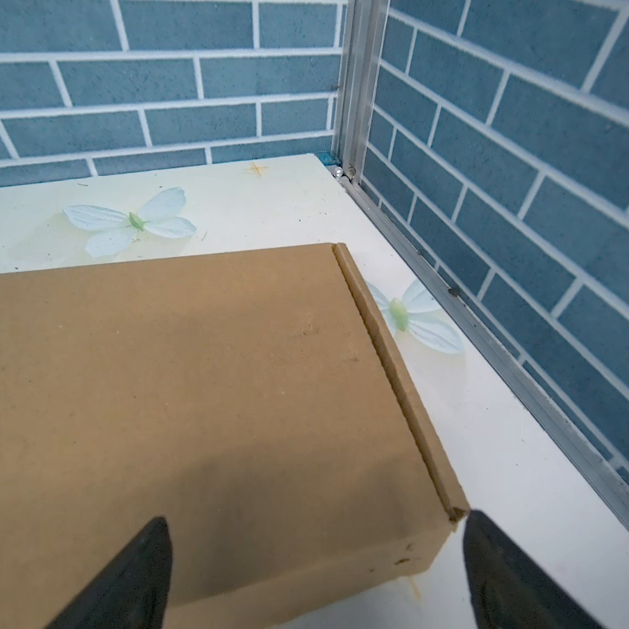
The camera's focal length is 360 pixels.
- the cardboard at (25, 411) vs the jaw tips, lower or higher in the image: higher
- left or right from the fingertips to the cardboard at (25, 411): left
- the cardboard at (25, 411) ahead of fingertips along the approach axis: 54 mm
